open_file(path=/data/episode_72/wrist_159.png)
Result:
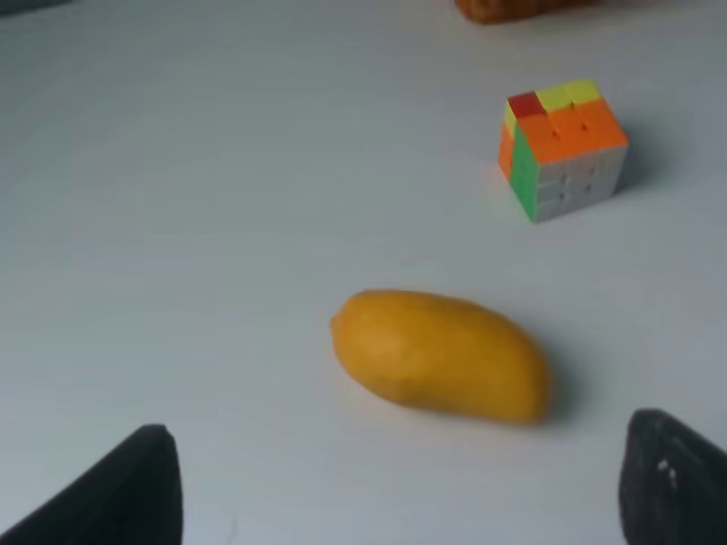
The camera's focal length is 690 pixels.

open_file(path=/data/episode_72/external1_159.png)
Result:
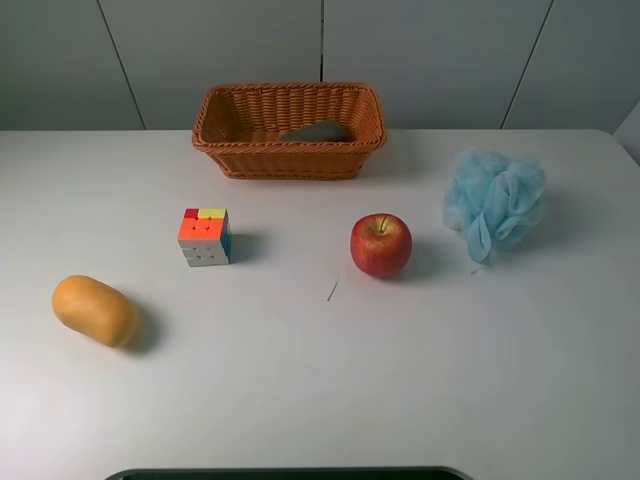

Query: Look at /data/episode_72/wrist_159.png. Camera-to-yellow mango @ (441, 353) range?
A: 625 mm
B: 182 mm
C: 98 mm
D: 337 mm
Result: D
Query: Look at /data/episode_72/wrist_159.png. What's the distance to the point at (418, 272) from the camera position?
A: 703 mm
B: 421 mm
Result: B
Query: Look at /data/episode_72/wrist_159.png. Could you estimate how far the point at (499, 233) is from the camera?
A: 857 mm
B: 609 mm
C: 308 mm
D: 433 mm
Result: D
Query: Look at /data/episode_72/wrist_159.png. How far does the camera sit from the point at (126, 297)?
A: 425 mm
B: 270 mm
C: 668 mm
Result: A
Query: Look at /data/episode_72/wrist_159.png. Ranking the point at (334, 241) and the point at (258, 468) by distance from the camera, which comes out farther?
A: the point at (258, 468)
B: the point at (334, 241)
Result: B
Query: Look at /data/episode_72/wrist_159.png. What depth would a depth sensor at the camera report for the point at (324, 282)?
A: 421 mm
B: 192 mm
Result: A
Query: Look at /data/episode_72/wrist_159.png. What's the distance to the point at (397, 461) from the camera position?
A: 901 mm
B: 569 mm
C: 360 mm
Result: C
